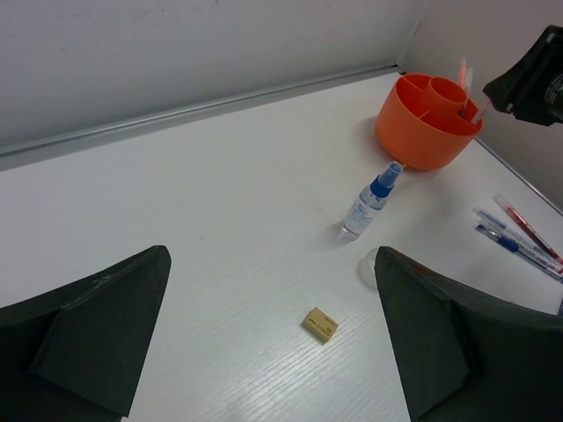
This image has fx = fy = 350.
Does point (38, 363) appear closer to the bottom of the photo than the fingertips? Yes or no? Yes.
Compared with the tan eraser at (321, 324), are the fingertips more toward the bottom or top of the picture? Top.
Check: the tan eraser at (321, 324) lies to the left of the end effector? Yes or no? No.
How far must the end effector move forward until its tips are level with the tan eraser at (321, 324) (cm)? 5.9 cm.
